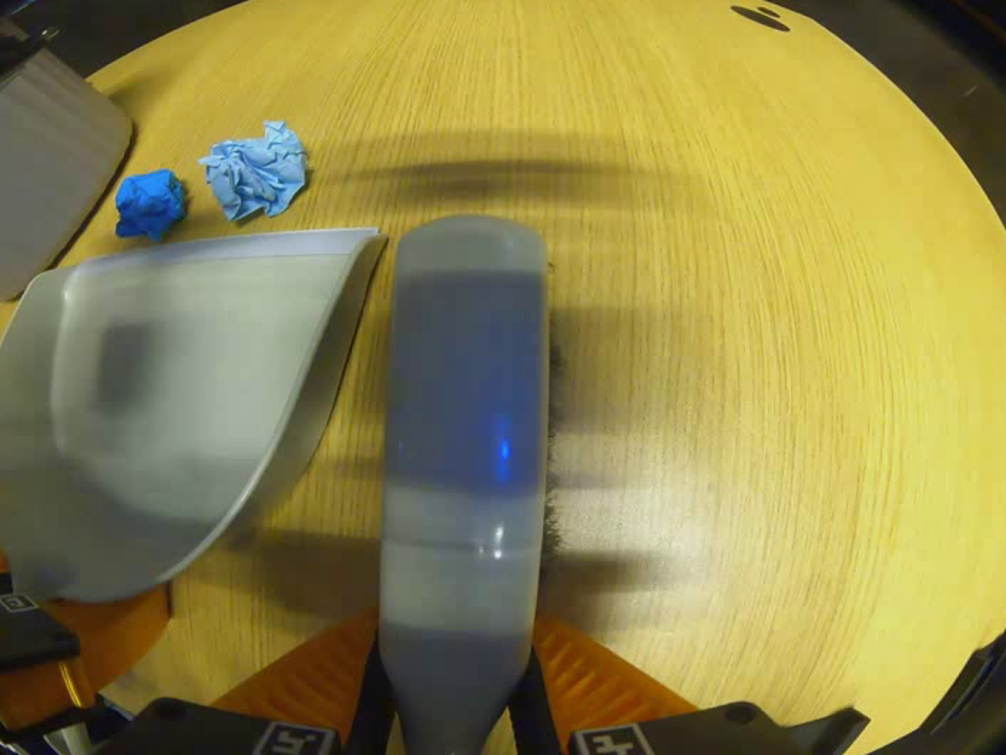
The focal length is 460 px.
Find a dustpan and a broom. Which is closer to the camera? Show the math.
Dustpan: at (160, 399), depth ≈ 16.1 cm
Broom: at (463, 442), depth ≈ 9.6 cm
Compare the depths: 9.6 < 16.1
Closer: broom
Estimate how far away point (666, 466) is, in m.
0.14
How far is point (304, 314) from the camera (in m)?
0.15
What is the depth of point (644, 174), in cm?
14.4
